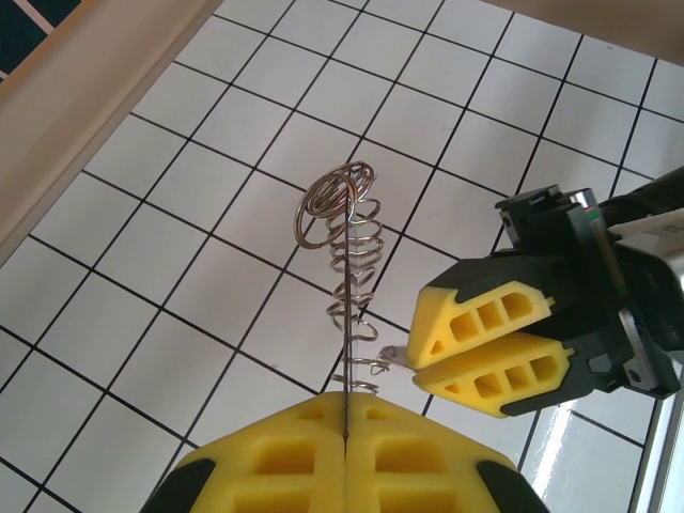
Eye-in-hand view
### Tell me the distance from the viewpoint to point (x=331, y=442). Report lengths in cm.
6.9 cm

### What is the Euclidean distance between point (x=537, y=430) and point (x=447, y=414) (cm)?
8.7 cm

### Compare the depth of point (x=299, y=170) and point (x=662, y=455). Which is farther?
point (x=299, y=170)

### Depth of point (x=447, y=414) from the viewer (cm)?
41.9 cm

### In three-dimensional space, how far apart are point (x=662, y=455) and point (x=438, y=119) (cm)?
43.4 cm

### i need the depth for point (x=368, y=421)
Report lengths in cm.
7.7 cm

